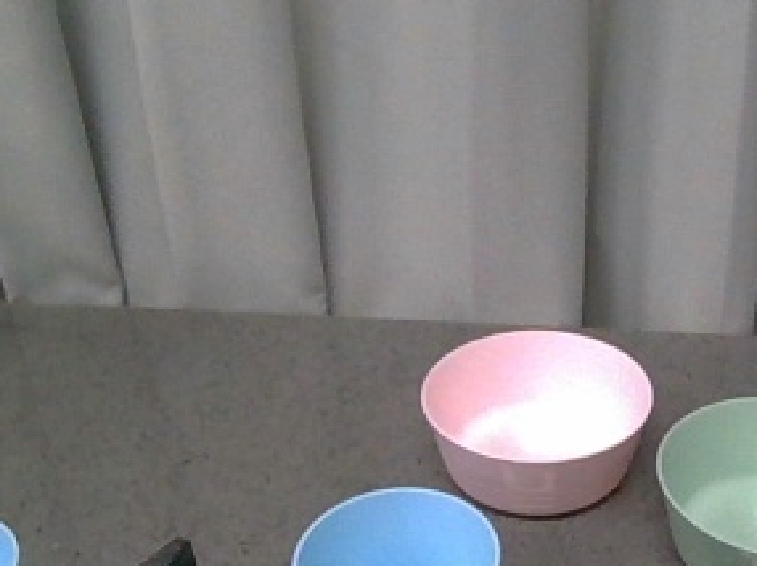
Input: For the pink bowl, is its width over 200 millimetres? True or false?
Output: False.
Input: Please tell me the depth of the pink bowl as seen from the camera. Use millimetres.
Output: 610 millimetres.
